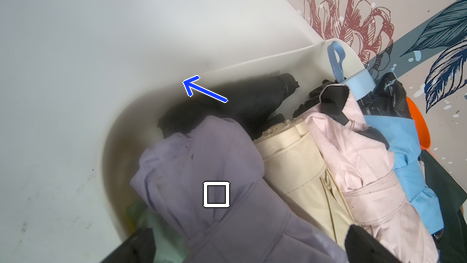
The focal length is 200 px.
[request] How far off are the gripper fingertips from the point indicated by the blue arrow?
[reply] roughly 10.2 centimetres
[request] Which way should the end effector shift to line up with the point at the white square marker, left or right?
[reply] left
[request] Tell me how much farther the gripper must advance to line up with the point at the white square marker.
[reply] 1.7 centimetres or so.
